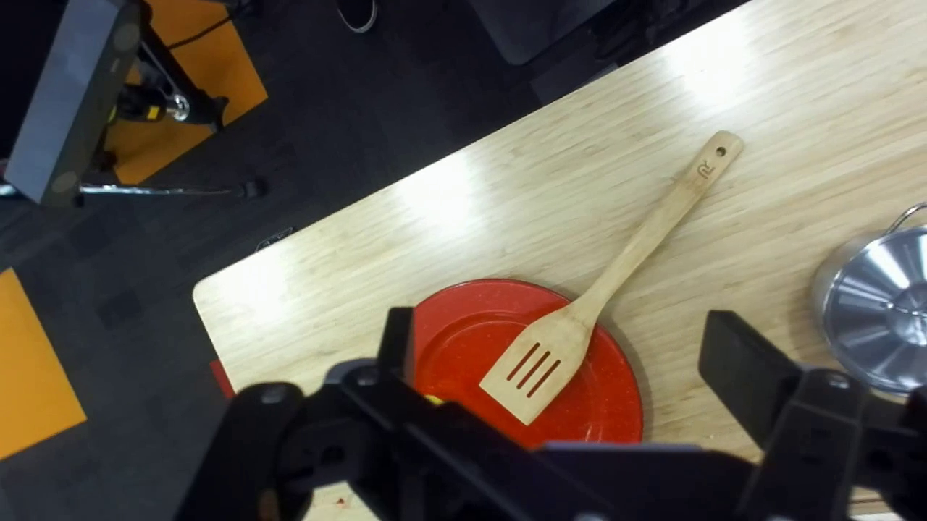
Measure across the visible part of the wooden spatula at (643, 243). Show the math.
Actual size ≈ 29.9 cm
Opposite edges: (502, 405), (737, 136)
Apparent size = √((737 - 502)² + (405 - 136)²) = 357 px
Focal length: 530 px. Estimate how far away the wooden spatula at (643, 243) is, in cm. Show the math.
Depth = focal length · actual size / apparent size = 530 · 29.9 / 357 = 44.4 cm
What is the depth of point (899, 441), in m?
0.111
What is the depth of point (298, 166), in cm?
152.4
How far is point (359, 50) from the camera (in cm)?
142.0
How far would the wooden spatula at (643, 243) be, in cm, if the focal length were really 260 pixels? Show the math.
Depth = focal length · actual size / apparent size = 260 · 29.9 / 357 = 21.8 cm
